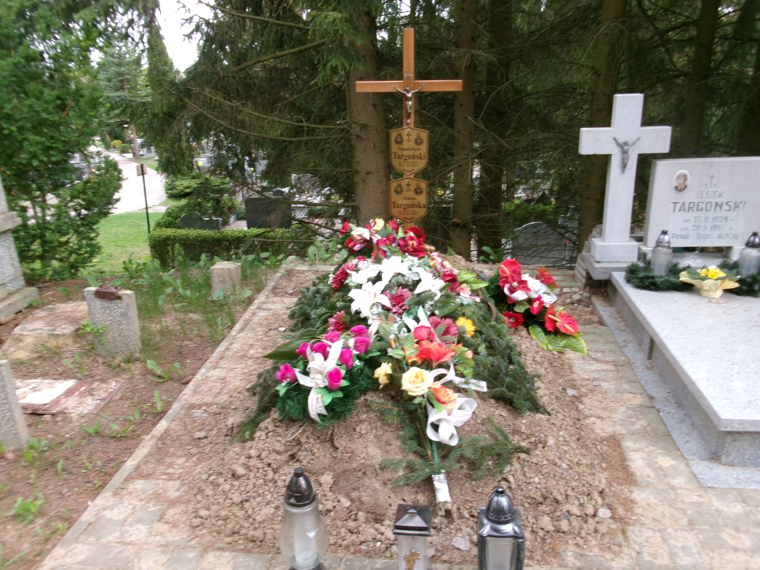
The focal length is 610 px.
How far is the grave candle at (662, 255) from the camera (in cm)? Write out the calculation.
Endpoints: (663, 229), (660, 275)
True size ~ 25.1 cm
Apparent size = sqrt((663 - 660)**2 + (275 - 229)**2) = 46 px
Depth = focal length * true size / apparent size = 610 * 25.1 / 46 = 332.8 cm
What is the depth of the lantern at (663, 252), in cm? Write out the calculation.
Endpoints: (663, 229), (659, 275)
True size ~ 25.1 cm
Apparent size = sqrt((663 - 659)**2 + (275 - 229)**2) = 46 px
Depth = focal length * true size / apparent size = 610 * 25.1 / 46 = 332.8 cm
